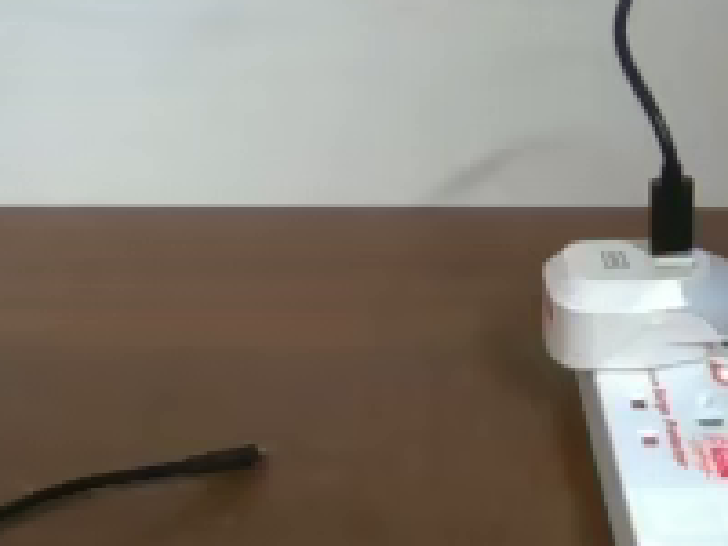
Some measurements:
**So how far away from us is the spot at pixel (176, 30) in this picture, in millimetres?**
Roughly 591 millimetres.

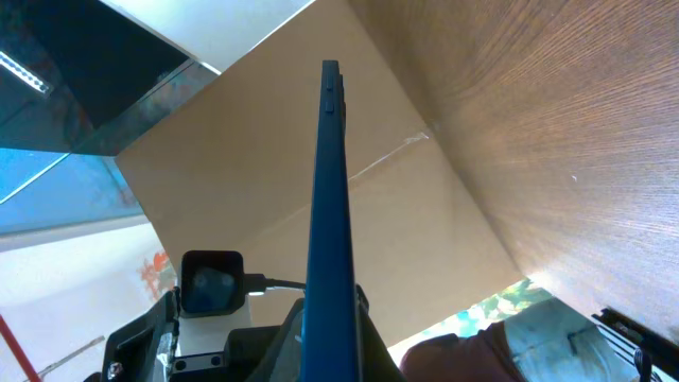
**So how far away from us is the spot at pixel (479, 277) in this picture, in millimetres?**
Roughly 784 millimetres.

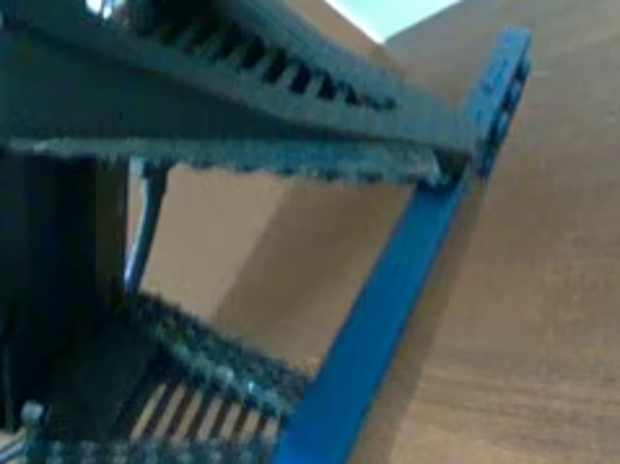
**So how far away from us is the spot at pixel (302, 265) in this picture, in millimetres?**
Roughly 743 millimetres.

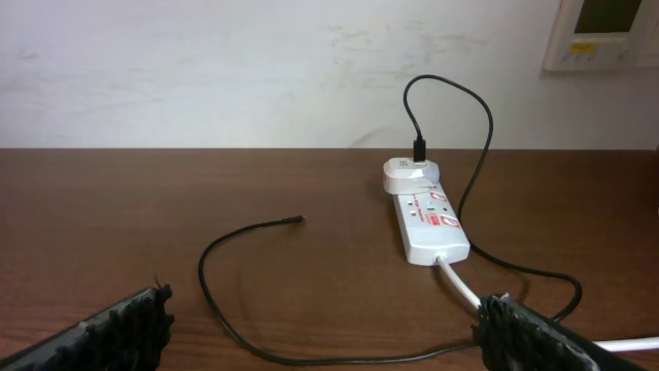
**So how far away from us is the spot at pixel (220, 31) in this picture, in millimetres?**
Roughly 537 millimetres.

